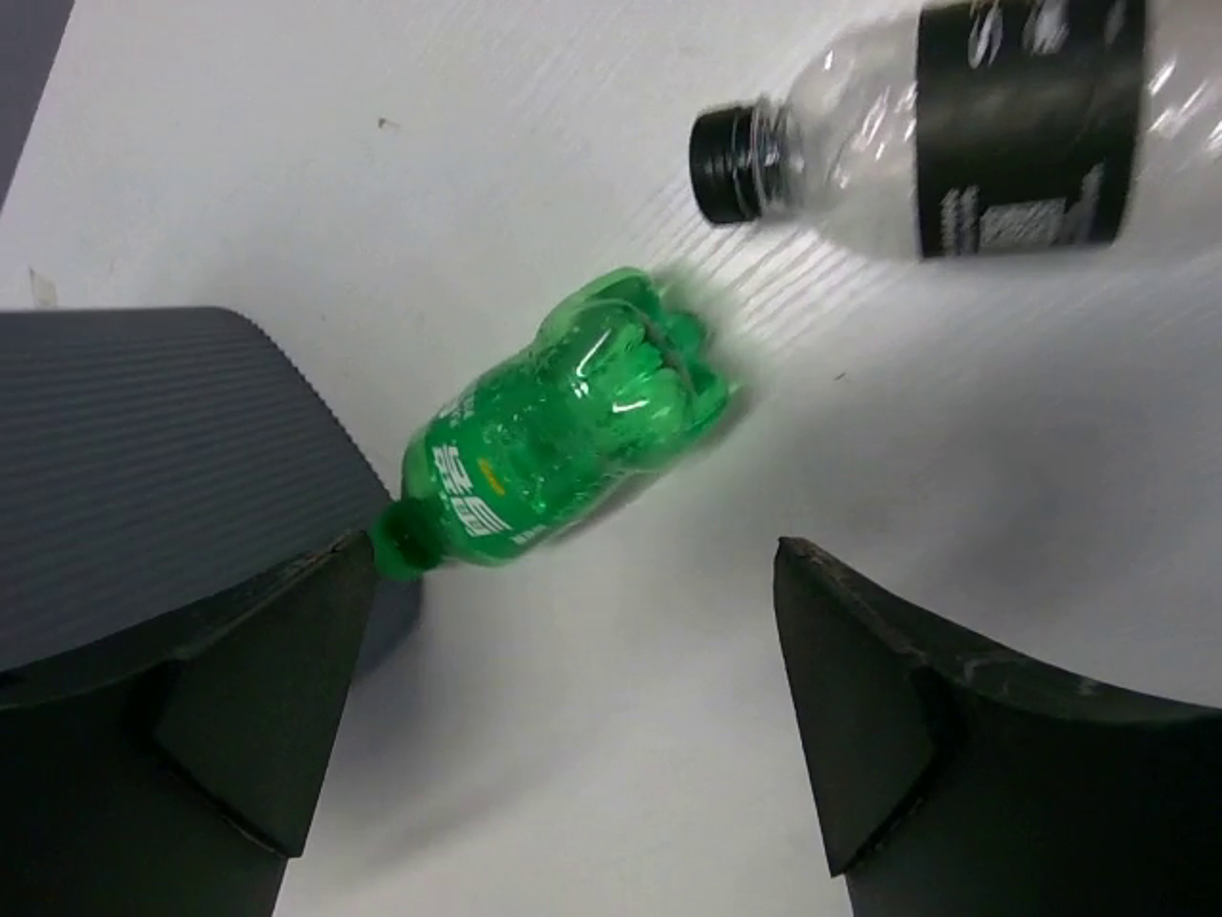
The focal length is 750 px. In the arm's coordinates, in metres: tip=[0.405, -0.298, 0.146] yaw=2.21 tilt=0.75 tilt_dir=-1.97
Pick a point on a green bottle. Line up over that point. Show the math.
Green bottle: pixel (613, 392)
Going straight down, the gripper lands at: (740, 428)
Offset right in the image ≈ -0.024 m
Offset up in the image ≈ 0.019 m
Image right, in the arm's axes = (cos(yaw), sin(yaw)) = (cos(2.21), sin(2.21)) = (-0.597, 0.803)
Image up, in the arm's axes = (-sin(yaw), cos(yaw)) = (-0.803, -0.597)
Move = offset right × image right + offset up × image up = -0.024 × (-0.597, 0.803) + 0.019 × (-0.803, -0.597) = (-0.001, -0.031) m
Goal = tip + move = (0.405, -0.298) + (-0.001, -0.031) = (0.404, -0.329) m
Length of the move = √((-0.001)² + (-0.031)²) = 0.031 m
Lined up before moving (within 0.02 m)? 0.031 ≥ 0.02, so no
